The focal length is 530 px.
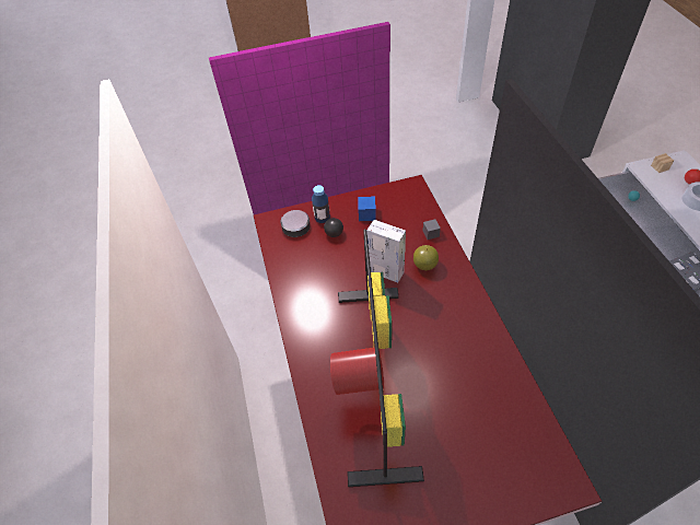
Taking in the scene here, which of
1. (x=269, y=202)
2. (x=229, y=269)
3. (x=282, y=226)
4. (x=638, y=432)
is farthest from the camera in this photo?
(x=229, y=269)

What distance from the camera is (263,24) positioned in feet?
8.172

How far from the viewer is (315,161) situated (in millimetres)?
1992

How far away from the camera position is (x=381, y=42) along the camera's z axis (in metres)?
1.696

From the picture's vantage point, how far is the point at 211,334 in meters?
1.709

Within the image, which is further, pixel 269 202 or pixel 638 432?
pixel 269 202

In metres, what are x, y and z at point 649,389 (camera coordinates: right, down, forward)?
(0.697, 0.297, 1.234)

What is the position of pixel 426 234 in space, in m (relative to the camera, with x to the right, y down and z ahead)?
(0.219, -0.080, 1.527)

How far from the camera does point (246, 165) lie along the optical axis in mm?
1918

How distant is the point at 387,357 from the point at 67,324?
176.5 centimetres

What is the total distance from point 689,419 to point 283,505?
132.4 centimetres

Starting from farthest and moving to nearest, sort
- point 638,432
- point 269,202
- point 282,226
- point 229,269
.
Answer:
point 229,269 > point 269,202 > point 282,226 > point 638,432

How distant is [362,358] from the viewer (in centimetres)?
109.4

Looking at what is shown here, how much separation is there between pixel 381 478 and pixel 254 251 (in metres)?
1.673

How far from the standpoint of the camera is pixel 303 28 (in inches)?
100.83

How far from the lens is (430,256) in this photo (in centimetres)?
141.4

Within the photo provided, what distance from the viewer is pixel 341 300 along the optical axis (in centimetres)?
140.0

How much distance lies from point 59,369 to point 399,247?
172.8 cm

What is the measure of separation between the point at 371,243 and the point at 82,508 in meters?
1.484

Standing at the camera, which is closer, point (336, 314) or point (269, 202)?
point (336, 314)

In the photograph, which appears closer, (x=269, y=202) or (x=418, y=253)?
(x=418, y=253)

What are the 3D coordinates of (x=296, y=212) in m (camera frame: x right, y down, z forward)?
(-0.158, -0.148, 1.575)

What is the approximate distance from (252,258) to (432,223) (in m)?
1.289
